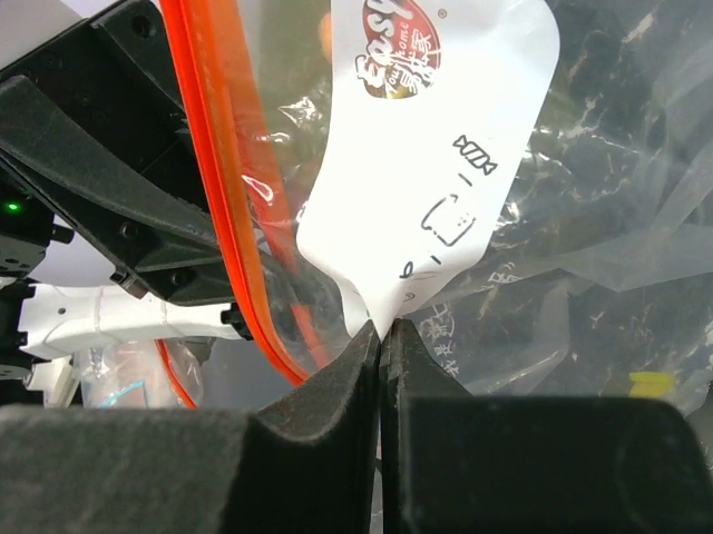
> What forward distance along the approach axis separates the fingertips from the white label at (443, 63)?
About 5cm
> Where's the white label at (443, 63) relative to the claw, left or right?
Right
